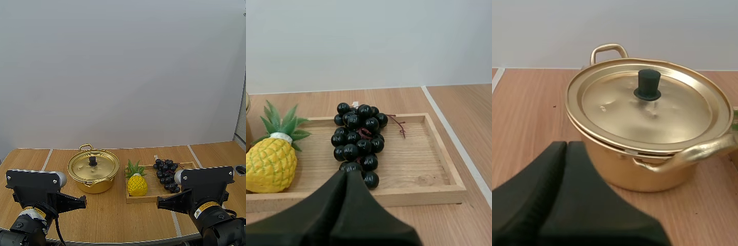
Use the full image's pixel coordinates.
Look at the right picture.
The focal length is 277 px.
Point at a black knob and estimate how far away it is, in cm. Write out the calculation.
Position in the image: (648, 85)
Opposite edges: (647, 69), (647, 100)
Span in the image = 100 - 69 = 31 px
True span ~ 3.2 cm
Depth = focal length * true span / span in the image = 277 * 3.2 / 31 = 28.6 cm
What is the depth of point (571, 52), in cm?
48.5
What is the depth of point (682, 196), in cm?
27.1
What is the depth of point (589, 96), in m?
0.295
